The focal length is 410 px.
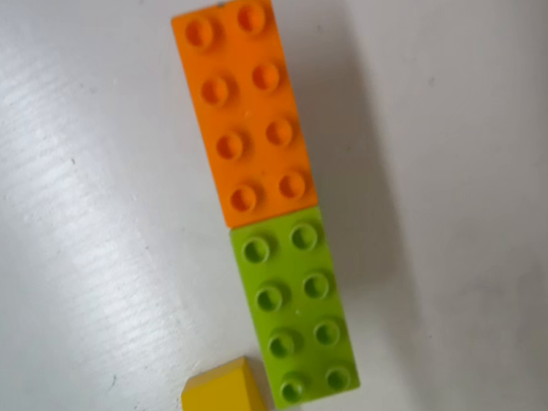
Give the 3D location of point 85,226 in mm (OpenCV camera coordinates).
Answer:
(-89, 10, 196)

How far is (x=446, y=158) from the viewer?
20.0cm

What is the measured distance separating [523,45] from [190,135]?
16.0 centimetres

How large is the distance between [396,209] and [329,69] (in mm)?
69

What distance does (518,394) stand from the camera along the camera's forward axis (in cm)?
21.3

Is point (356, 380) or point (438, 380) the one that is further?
point (438, 380)

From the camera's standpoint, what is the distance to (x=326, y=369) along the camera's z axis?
141 millimetres

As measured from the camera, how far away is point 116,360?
0.20 meters

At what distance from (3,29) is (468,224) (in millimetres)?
229

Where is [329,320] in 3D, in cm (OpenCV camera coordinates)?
(1.9, 3.7, 13.9)

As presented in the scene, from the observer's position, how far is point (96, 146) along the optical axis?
19.3 cm

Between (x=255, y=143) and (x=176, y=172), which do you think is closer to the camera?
(x=255, y=143)

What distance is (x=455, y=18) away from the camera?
7.64 inches

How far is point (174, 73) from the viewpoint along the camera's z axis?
7.54 inches

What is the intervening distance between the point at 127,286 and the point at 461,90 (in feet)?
0.60

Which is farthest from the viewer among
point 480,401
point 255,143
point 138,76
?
point 480,401

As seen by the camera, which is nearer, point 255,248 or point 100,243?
point 255,248

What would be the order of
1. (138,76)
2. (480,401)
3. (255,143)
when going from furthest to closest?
1. (480,401)
2. (138,76)
3. (255,143)

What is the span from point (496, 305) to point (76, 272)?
0.694 feet

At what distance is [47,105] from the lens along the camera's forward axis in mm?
191

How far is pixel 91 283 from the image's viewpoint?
0.20 meters

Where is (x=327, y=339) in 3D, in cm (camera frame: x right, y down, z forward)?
(1.9, 4.4, 14.0)

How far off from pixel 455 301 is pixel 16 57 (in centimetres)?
23.3
